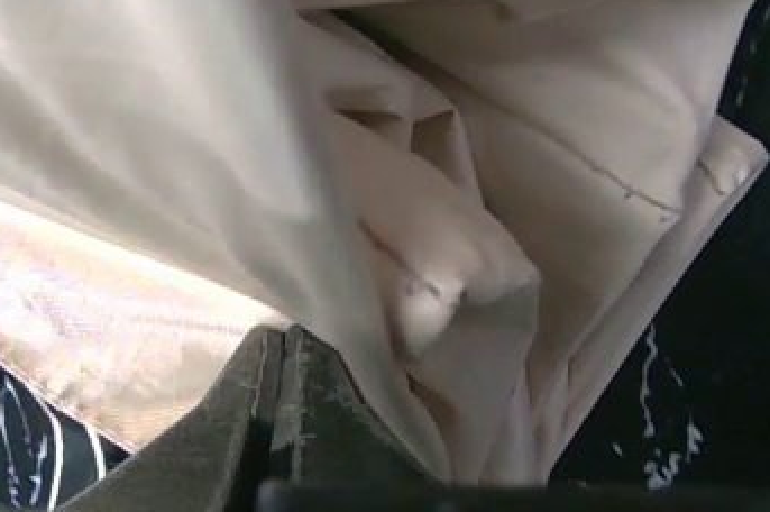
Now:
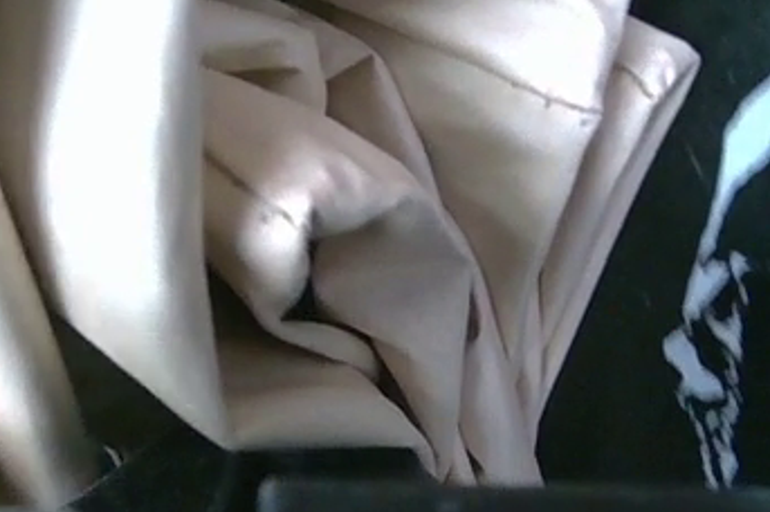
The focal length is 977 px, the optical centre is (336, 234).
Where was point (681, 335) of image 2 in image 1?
out of view
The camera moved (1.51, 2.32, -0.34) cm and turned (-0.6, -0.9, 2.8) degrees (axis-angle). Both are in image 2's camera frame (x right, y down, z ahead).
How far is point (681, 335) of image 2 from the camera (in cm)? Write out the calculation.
Same point in image 1: out of view, so can't triangulate
Estimated depth: about 11.0 cm
